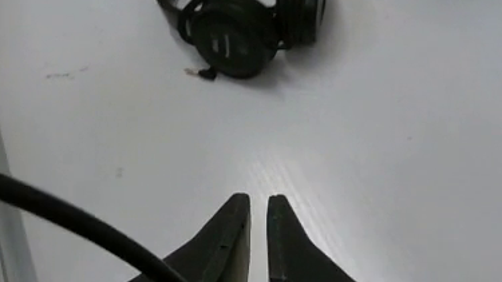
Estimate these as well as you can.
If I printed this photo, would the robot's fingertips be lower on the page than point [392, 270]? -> No.
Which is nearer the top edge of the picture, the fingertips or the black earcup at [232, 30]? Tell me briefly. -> The black earcup at [232, 30] is closer to the top edge than the fingertips.
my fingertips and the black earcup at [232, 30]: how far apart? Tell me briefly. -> That's about 263mm.
